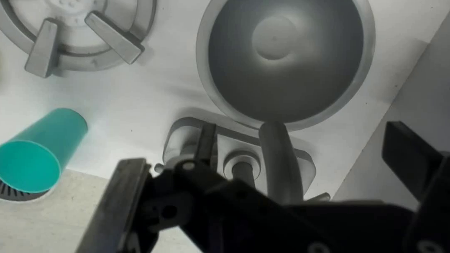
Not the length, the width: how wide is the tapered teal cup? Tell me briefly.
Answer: 0.046 m or so.
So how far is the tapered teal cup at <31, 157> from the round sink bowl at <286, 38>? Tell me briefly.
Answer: Estimated: 0.240 m.
